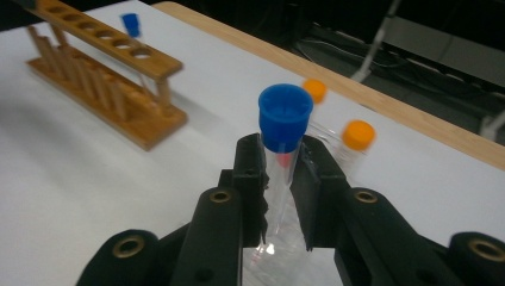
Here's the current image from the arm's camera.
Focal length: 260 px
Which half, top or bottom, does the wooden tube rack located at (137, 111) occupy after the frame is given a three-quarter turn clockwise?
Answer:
Bottom.
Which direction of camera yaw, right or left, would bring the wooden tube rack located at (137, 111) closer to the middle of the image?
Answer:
Left.
